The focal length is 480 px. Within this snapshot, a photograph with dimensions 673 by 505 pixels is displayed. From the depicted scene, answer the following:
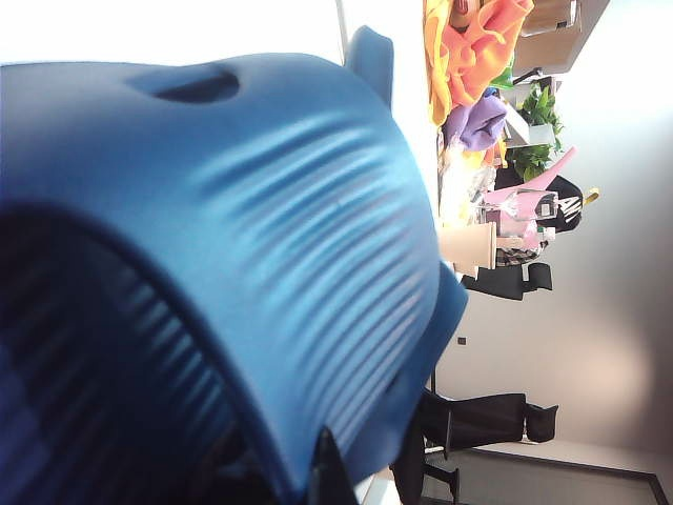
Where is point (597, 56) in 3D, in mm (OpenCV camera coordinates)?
(1748, -1370, 3324)

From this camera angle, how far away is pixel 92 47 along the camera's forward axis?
0.145 m

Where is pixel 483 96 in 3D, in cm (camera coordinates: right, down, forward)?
(24.7, -28.3, 86.0)

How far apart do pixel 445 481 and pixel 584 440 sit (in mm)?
2074

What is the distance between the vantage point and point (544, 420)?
2.556 meters

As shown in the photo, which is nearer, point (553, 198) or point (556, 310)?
point (553, 198)

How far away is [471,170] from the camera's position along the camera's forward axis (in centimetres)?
96.5

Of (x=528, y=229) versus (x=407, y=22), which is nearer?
(x=407, y=22)

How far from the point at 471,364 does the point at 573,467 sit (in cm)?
124.1

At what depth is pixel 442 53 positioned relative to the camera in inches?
27.96

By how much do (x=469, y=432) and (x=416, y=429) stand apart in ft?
0.920

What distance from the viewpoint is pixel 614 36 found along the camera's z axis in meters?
3.260

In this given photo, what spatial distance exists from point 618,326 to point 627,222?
2.736ft

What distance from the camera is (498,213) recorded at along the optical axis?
1.350 metres

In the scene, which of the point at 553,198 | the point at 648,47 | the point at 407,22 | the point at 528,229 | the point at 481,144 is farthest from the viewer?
the point at 648,47

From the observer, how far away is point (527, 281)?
348.6 centimetres

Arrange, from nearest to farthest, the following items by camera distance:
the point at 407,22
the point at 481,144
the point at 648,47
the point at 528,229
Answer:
the point at 407,22 < the point at 481,144 < the point at 528,229 < the point at 648,47

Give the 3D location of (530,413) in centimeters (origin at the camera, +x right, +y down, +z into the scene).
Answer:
(99.0, 85.8, 256.9)

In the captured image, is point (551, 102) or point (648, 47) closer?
point (551, 102)

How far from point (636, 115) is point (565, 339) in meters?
1.801

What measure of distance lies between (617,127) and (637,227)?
749mm

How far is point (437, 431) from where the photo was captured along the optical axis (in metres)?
2.483

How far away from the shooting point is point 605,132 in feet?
11.283
